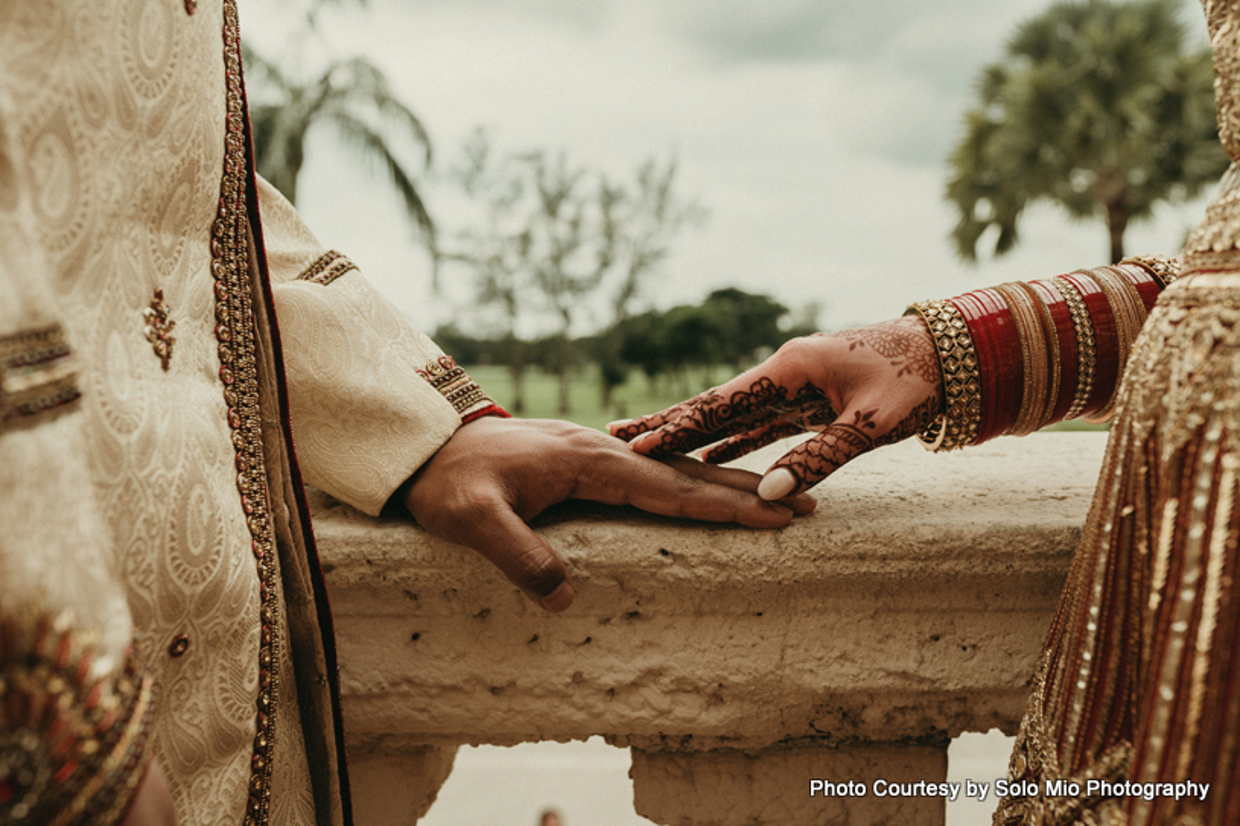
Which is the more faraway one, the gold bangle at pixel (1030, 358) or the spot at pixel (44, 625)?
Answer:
The gold bangle at pixel (1030, 358)
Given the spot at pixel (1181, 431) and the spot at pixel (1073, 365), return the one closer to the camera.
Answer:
The spot at pixel (1181, 431)
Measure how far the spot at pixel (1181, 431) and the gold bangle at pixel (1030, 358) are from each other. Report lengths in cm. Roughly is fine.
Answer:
14 centimeters
